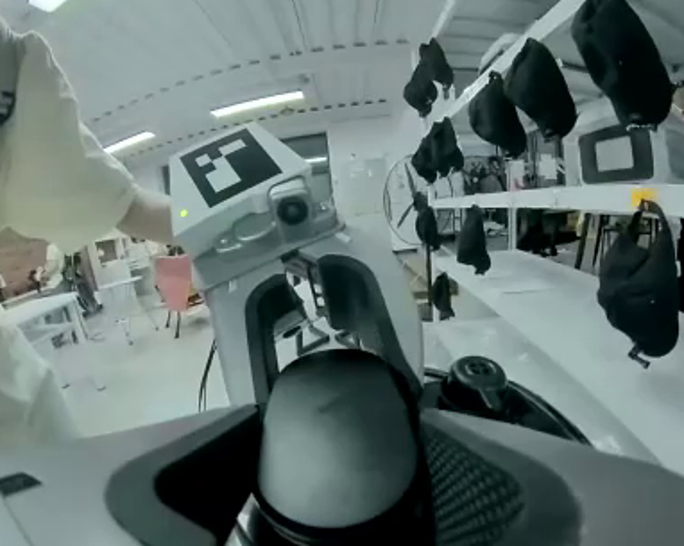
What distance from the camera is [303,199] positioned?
15.5cm

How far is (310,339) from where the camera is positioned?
216.1cm

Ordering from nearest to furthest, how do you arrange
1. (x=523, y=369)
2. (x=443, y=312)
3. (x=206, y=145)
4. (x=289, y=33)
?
1. (x=206, y=145)
2. (x=523, y=369)
3. (x=443, y=312)
4. (x=289, y=33)

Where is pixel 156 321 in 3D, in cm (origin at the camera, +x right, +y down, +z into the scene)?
(-238.0, 60.8, 305.2)

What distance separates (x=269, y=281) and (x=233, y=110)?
3.857 meters

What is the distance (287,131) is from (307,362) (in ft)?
17.007

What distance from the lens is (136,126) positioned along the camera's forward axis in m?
3.216

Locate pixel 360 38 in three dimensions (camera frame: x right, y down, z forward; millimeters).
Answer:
(203, -2538, 2413)

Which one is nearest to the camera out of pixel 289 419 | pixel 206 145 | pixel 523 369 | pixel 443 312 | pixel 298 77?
pixel 289 419

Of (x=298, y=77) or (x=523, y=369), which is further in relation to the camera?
(x=298, y=77)

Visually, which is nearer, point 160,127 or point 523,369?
point 523,369

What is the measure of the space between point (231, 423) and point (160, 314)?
404.7 cm

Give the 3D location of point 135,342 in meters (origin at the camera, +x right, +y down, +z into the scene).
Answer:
(-2.289, 0.758, 2.515)

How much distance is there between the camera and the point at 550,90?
0.448 meters

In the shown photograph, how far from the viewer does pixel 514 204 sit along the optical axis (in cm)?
74.8

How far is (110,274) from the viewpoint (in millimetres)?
3338

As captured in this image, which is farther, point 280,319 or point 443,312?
point 443,312

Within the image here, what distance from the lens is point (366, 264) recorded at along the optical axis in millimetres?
157

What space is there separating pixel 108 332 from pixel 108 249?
5.144 feet

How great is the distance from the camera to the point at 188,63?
2.297 m

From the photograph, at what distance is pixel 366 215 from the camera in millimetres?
4420

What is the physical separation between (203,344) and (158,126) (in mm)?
3506

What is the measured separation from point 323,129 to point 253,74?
1.795 meters
